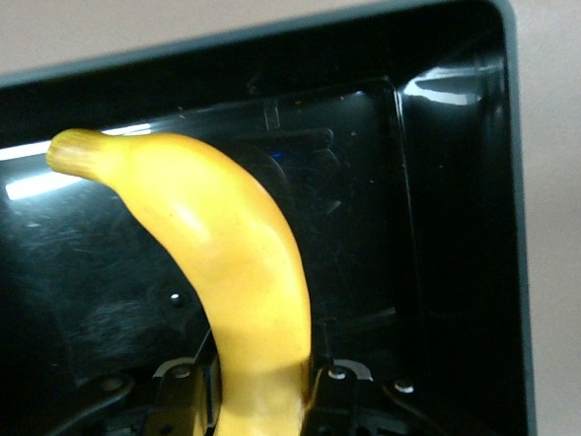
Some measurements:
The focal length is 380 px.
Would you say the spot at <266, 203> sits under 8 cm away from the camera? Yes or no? No.
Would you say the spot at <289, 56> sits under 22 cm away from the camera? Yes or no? Yes.
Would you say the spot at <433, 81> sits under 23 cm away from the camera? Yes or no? Yes.
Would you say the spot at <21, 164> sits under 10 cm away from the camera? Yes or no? No.
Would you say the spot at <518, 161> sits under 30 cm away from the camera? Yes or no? Yes.
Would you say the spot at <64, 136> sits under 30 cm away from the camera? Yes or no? Yes.
